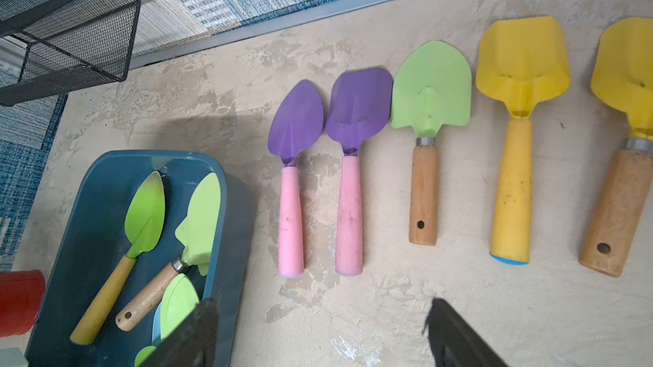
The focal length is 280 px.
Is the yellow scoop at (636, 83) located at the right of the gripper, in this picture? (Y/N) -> Y
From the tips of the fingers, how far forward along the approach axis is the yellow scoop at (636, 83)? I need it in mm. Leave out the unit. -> 137
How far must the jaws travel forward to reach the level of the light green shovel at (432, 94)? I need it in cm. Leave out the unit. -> 20.1
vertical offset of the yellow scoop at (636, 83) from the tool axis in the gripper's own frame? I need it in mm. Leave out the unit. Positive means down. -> -45
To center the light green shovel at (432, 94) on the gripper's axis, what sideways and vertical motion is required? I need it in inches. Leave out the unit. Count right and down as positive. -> 4.0, -0.9
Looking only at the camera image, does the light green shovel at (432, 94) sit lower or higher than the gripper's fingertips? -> higher
